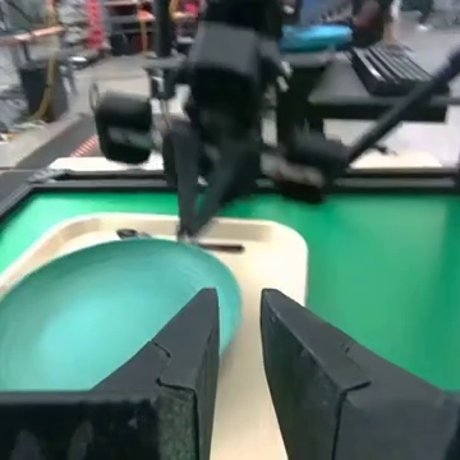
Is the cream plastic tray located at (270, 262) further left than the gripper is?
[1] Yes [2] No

2

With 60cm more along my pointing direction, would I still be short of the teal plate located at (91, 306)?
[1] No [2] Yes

1

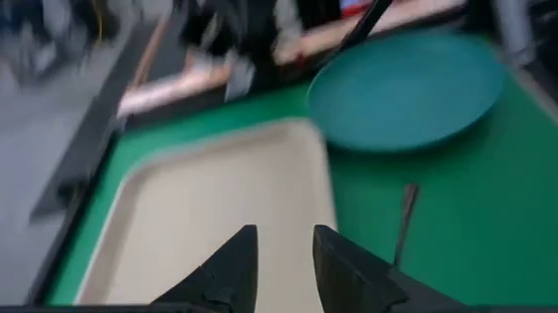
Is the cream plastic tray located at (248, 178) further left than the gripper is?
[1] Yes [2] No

1

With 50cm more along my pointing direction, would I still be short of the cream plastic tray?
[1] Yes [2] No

2

